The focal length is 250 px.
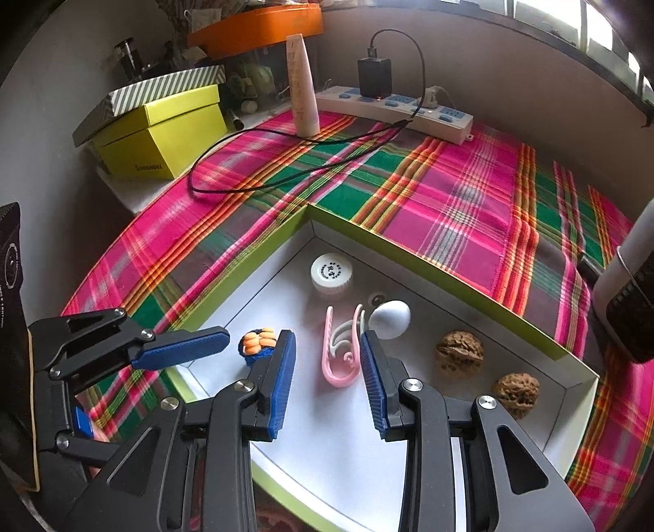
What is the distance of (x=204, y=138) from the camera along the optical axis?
331 millimetres

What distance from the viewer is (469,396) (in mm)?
120

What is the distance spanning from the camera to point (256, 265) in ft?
0.537

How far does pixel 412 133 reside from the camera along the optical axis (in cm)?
28.2

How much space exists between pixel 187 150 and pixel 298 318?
325mm

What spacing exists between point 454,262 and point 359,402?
11.9 centimetres

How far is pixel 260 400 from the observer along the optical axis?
0.242ft

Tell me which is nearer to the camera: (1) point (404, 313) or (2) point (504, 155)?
(1) point (404, 313)

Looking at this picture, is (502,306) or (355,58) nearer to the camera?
(502,306)

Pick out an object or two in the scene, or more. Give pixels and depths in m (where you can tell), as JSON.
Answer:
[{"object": "box", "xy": [429, 262]}, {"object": "pink clip", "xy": [341, 348], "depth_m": 0.138}]

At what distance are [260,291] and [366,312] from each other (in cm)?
7.7

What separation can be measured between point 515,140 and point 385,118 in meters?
0.219

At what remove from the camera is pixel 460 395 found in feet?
0.398

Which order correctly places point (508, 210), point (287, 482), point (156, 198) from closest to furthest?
1. point (287, 482)
2. point (508, 210)
3. point (156, 198)

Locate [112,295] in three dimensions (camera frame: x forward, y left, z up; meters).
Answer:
(0.205, 0.235, -0.023)

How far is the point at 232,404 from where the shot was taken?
0.068 m

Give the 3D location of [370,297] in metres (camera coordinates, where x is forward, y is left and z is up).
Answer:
(0.156, -0.029, -0.015)

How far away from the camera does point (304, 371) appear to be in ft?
0.476
